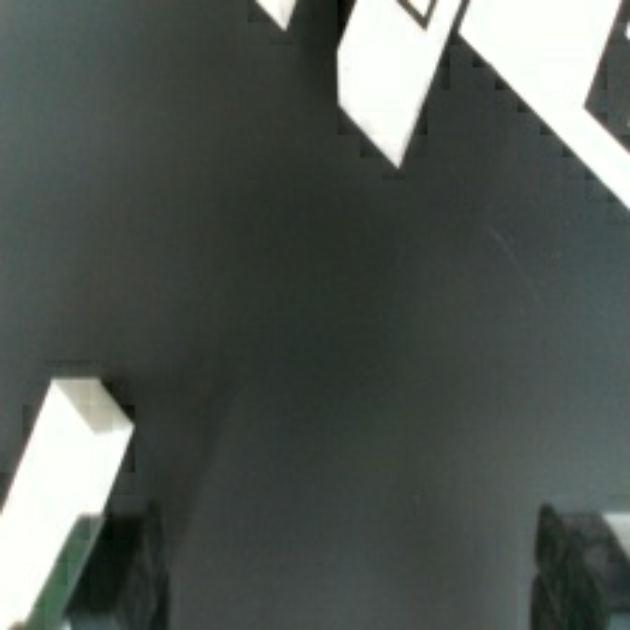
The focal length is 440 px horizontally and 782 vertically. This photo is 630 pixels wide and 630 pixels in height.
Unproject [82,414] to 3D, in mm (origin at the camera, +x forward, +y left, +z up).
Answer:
(165, 88, -22)

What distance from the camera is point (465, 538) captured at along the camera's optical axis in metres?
0.179

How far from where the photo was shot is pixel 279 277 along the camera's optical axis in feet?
0.619

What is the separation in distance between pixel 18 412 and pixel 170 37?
0.372ft

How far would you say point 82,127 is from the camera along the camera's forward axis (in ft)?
0.648

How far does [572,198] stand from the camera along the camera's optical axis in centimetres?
18.2

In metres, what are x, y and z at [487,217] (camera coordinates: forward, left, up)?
(0.184, -0.069, 0.021)

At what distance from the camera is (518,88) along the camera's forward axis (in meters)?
0.184

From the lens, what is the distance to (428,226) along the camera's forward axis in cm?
18.5

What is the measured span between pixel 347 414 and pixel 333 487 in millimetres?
18

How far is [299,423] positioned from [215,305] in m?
0.046

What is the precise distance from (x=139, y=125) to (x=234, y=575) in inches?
4.60

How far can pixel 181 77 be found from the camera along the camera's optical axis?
19.5 cm

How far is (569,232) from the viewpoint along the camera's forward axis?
0.181 meters

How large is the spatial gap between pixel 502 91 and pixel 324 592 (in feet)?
0.451

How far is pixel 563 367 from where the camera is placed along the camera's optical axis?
180 millimetres

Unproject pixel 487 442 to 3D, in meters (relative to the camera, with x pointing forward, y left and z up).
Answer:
(0.180, -0.068, -0.030)

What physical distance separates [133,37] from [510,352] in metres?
0.179
